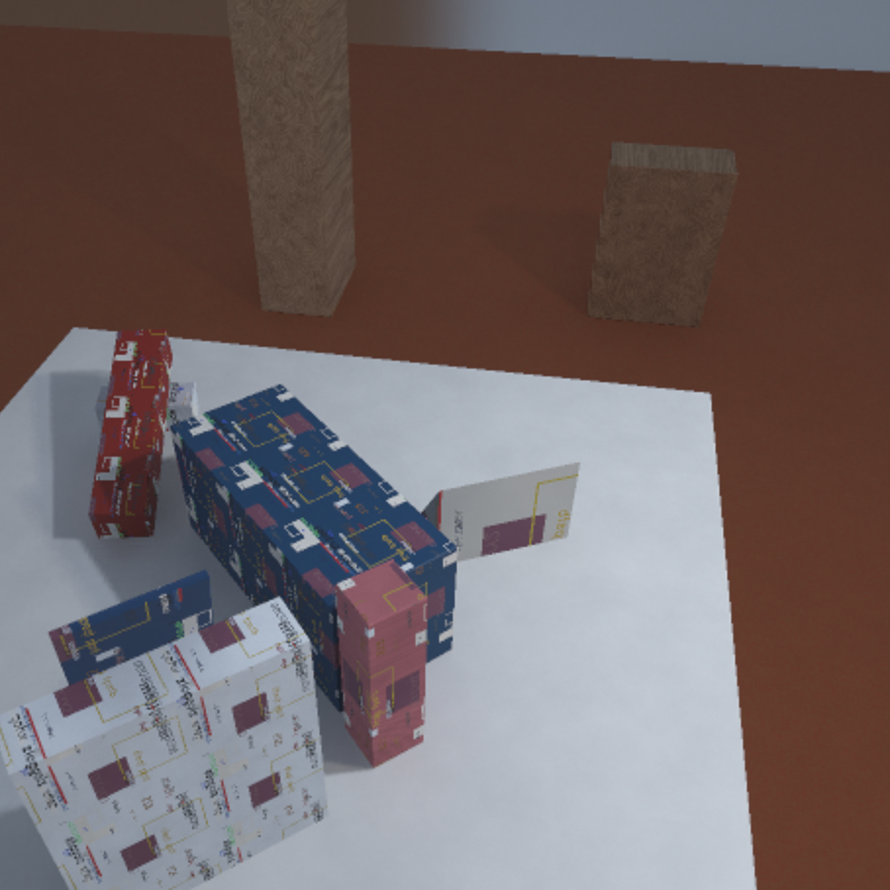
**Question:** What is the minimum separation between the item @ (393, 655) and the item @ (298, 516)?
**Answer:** Approximately 1.2 cm.

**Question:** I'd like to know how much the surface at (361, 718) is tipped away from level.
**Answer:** Approximately 90°.

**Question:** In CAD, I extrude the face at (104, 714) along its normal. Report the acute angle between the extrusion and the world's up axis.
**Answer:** Approximately 0°.

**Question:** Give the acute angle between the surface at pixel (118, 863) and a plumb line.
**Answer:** Approximately 0°.

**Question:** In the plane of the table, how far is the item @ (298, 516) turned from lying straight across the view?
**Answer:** Approximately 53°.

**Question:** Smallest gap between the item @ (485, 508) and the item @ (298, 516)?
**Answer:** Approximately 3.9 cm.

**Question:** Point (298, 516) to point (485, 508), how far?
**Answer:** Approximately 14.8 cm.

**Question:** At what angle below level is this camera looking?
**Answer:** Approximately 38°.

